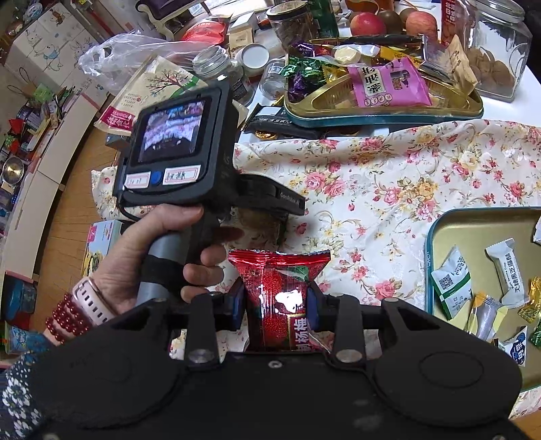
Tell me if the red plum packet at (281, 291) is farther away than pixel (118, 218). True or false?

false

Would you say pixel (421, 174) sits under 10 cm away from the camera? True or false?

false

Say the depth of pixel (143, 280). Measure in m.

about 0.150 m

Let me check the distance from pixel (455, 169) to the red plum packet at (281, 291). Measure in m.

about 0.294 m

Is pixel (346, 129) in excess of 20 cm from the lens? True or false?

true

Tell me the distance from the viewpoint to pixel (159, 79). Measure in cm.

about 36.4 cm

